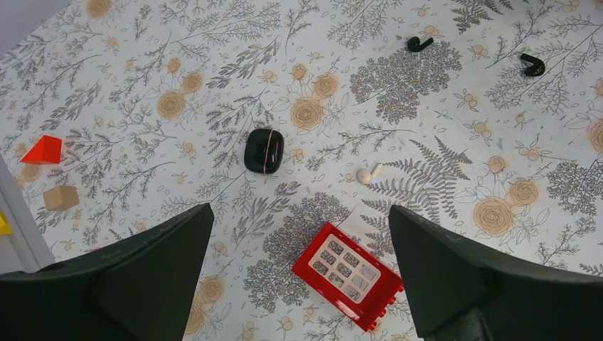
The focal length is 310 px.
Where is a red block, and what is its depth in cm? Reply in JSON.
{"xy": [348, 286], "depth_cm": 33.6}
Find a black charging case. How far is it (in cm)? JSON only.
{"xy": [264, 149], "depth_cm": 35.0}
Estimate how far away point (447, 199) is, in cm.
33.5
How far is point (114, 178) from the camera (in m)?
0.400
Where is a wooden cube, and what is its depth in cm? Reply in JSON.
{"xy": [60, 198], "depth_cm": 38.1}
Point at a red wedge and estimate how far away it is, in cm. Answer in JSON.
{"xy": [43, 150], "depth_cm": 39.7}
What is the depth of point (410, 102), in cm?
35.6
